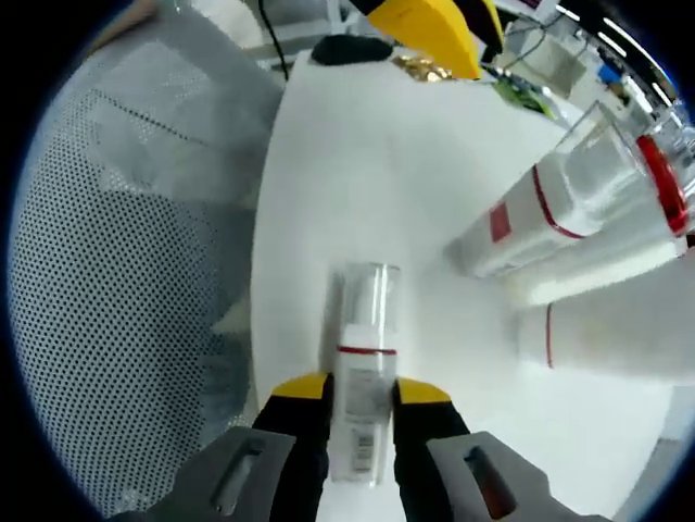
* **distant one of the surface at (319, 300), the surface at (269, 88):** surface at (269, 88)
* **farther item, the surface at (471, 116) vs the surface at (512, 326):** surface at (471, 116)
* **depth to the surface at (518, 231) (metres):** 0.074
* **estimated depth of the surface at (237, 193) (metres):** 0.152
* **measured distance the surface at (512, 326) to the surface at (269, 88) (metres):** 0.309
